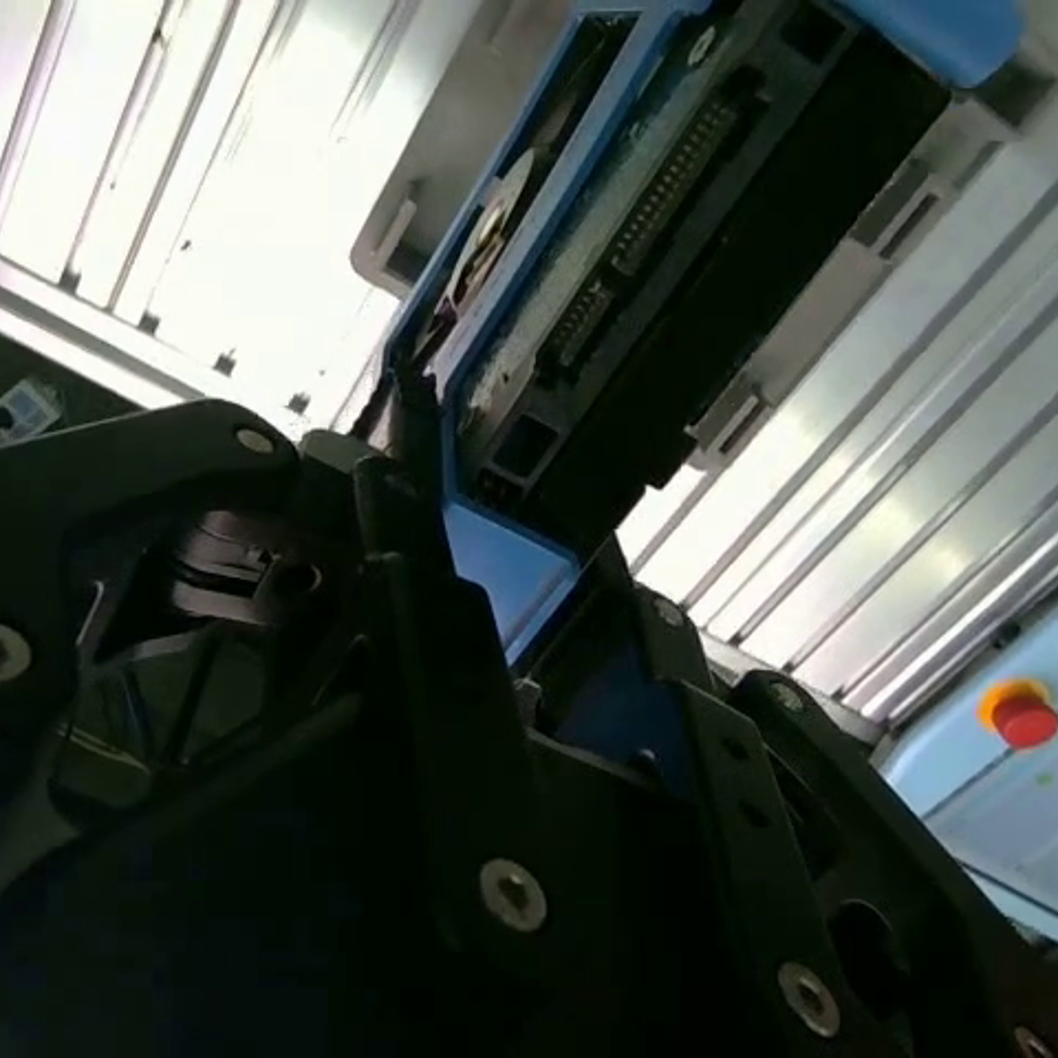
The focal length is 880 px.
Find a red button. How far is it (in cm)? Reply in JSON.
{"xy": [1023, 717], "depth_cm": 45.5}
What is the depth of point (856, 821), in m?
0.102
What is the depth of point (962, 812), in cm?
51.8
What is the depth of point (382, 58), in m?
0.357
